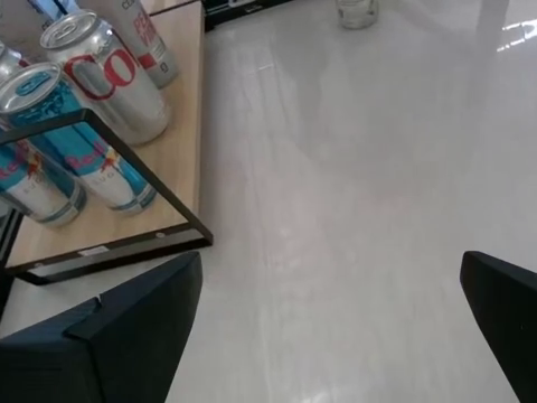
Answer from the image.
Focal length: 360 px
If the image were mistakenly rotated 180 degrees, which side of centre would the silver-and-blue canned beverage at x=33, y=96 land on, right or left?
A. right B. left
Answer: A. right
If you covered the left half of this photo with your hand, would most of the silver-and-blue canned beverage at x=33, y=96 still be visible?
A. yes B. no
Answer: B. no
